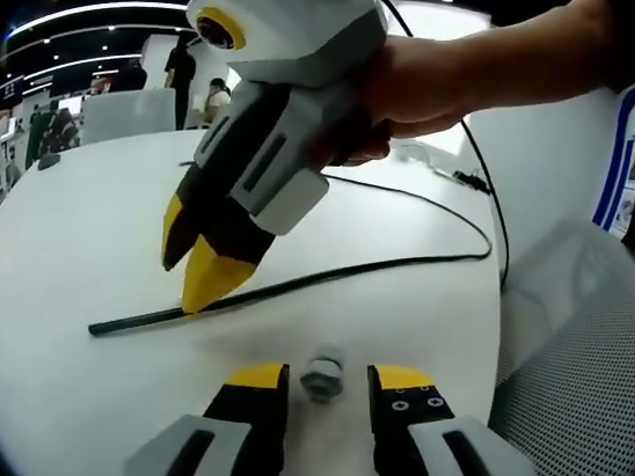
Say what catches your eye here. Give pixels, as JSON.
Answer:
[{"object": "small grey cable gland", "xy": [325, 376]}]

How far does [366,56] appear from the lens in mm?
77

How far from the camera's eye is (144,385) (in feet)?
0.292

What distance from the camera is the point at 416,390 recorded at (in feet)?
0.246

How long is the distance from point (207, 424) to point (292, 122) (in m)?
0.111

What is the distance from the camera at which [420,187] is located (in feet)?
2.401

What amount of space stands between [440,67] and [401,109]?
0.094 feet

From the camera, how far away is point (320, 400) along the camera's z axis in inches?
4.40

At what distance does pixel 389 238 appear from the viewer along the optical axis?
1.045 feet

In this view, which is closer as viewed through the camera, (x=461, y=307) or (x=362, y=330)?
(x=362, y=330)

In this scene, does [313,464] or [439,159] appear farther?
[439,159]

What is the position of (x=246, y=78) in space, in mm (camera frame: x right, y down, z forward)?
(-39, -88, 109)

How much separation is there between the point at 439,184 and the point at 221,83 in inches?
123.60

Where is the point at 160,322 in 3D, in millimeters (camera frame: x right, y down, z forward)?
(-103, 53, 129)

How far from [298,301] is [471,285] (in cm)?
21.8

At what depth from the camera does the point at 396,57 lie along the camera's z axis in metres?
0.079

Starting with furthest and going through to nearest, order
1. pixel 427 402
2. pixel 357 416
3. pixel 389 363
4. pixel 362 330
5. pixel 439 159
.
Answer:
pixel 439 159
pixel 362 330
pixel 389 363
pixel 357 416
pixel 427 402

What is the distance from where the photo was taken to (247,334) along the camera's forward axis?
0.142m
